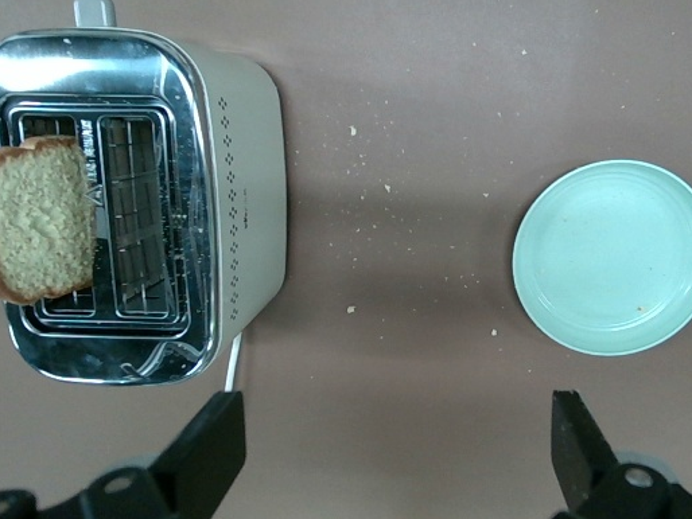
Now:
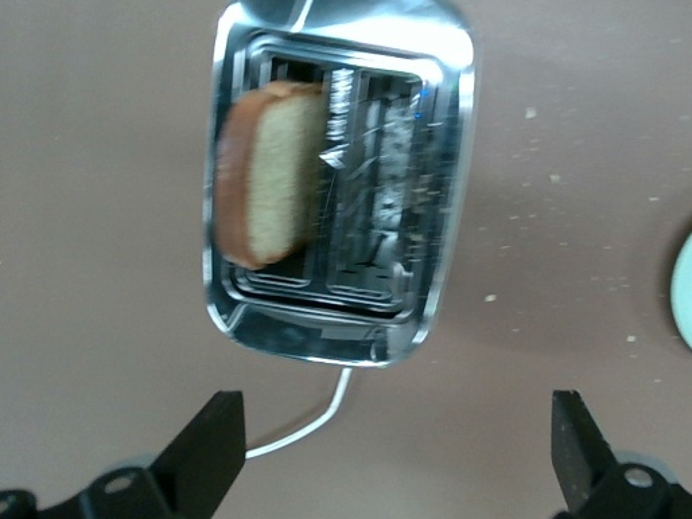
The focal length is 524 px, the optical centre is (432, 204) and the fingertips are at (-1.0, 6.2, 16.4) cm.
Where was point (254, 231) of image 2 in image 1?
[15, 270]
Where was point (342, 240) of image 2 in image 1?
[123, 269]
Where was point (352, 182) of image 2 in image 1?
[125, 216]
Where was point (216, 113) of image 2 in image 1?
out of view
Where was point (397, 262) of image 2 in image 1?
[172, 283]
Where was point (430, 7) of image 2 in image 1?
[147, 54]
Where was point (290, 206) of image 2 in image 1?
[63, 245]
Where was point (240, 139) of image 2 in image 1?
out of view
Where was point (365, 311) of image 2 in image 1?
[151, 331]
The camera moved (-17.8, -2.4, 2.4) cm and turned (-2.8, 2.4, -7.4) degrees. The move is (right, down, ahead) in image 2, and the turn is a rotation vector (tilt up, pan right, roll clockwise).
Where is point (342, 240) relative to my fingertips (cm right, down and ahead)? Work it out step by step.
In image 1: (123, 269)
Lens distortion: small
With the camera's turn undone = (123, 269) rotated by (2.8, -2.4, 7.4) degrees = (89, 202)
Disparity in x = 89 - 342 = -253 px
Pixels from centre = 89 - 432 = -343 px
Depth = (focal length * move right - pixels from centre * move ahead) / disparity = (524 * (-17.8) - (-343) * 2.4) / (-253) = (-9327.2 - (-823.2)) / (-253) = -8504 / (-253) = 33.6 cm
Right of the camera = (x - centre x) * depth / focal length = (342 - 432) * 33.6 / 524 = -5.8 cm
Down from the camera = (y - centre y) * depth / focal length = (240 - 204) * 33.6 / 524 = 2.3 cm
Offset = (right, down, depth) - fingertips = (-5.8, 2.3, 33.6) - (-1.0, 6.2, 16.4) = (-4.8, -3.9, 17.2) cm
Would the fingertips close on that exact spot? no
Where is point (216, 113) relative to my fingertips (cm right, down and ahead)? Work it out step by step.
In image 1: out of view, so can't triangulate
Depth ≈ 30.7 cm
Right of the camera ≈ -12.8 cm
Down from the camera ≈ -5.4 cm
Offset = (right, down, depth) - fingertips = (-12.8, -5.4, 30.7) - (-1.0, 6.2, 16.4) = (-11.8, -11.6, 14.3) cm
Would the fingertips close on that exact spot? no
